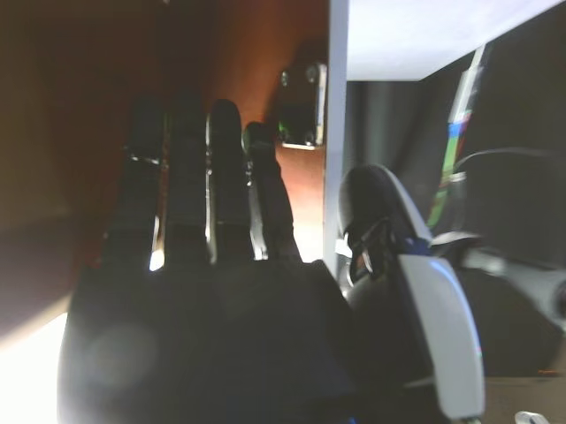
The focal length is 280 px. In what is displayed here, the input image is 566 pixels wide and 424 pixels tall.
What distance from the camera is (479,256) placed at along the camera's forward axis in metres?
0.565
